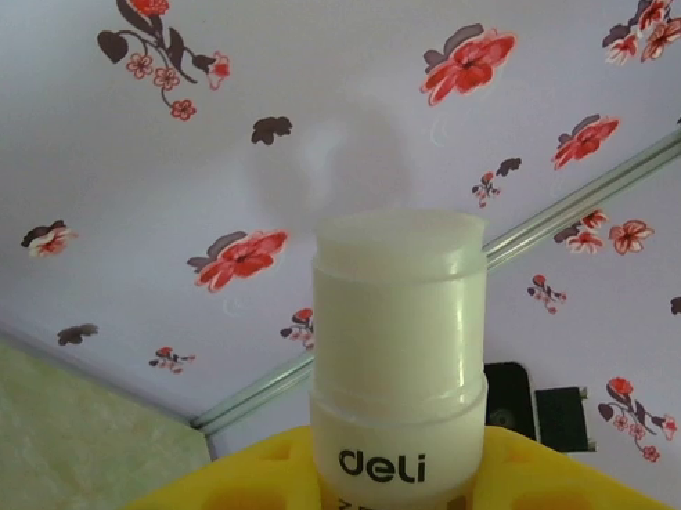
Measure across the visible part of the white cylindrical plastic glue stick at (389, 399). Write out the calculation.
Actual span ≈ 2.3 cm
Opposite edges: (312, 399), (485, 399)
Span in the image = 485 - 312 = 173 px
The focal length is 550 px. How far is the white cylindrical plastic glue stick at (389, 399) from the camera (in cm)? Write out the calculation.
Distance from the camera = focal length × actual span / span in the image = 550 × 2.3 / 173 = 7.3 cm
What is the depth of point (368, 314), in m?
0.07
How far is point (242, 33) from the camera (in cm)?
45.7
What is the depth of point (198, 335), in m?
0.71
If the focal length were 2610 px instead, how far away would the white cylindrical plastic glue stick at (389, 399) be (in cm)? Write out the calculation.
Distance from the camera = focal length × actual span / span in the image = 2610 × 2.3 / 173 = 34.7 cm
